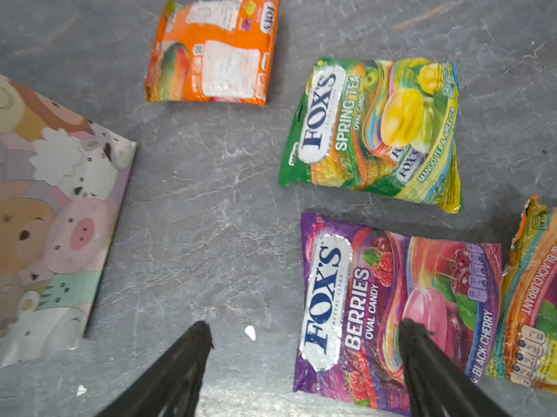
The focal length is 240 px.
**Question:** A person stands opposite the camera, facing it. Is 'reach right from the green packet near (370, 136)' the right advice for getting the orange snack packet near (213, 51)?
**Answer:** yes

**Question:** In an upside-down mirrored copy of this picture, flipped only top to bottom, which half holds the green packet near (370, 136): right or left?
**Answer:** right

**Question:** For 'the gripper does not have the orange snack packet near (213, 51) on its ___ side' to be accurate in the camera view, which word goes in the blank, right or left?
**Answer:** right

